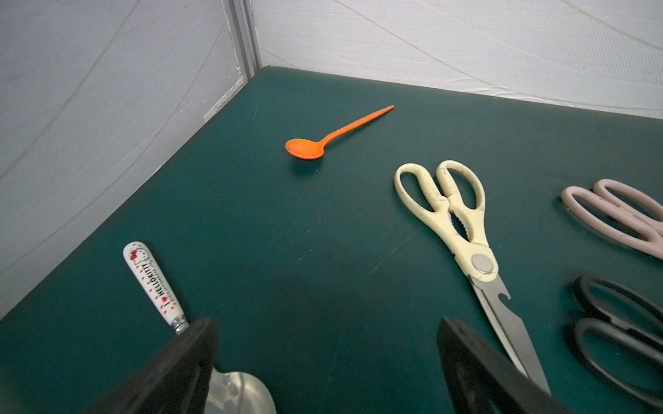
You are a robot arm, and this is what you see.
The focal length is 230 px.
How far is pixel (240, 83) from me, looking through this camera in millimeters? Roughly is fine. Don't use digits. Four hundred thirty-eight millimetres
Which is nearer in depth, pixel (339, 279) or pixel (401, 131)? Pixel (339, 279)
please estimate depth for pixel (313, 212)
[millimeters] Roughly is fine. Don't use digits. Two hundred eighteen millimetres
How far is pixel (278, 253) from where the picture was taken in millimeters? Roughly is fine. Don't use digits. One hundred ninety-one millimetres
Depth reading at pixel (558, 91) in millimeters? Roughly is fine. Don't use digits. Three hundred forty-eight millimetres
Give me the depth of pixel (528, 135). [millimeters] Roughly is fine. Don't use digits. Two hundred ninety-three millimetres
